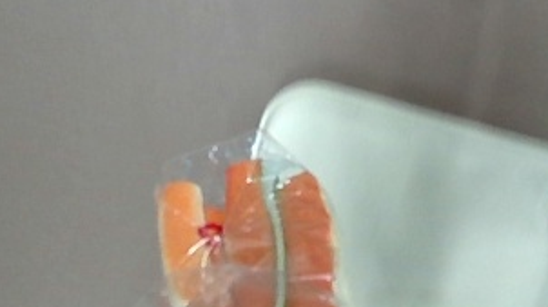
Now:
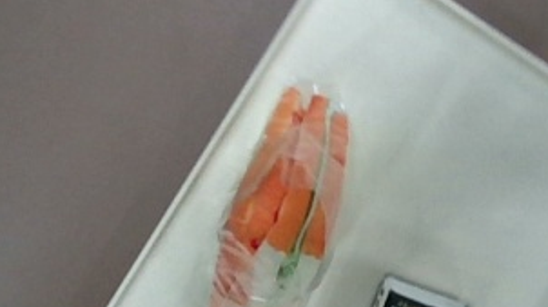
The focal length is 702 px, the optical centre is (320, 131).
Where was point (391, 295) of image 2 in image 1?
out of view
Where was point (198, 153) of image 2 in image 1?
hidden
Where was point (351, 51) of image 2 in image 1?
[312, 162]
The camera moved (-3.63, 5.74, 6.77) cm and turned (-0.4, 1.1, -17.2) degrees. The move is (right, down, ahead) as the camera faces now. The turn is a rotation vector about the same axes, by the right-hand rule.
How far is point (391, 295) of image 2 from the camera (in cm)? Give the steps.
In image 1: out of view, so can't triangulate
Depth by eye ≈ 39.0 cm
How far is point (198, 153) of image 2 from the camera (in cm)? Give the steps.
In image 1: hidden, so can't triangulate
Depth by eye ≈ 40.1 cm
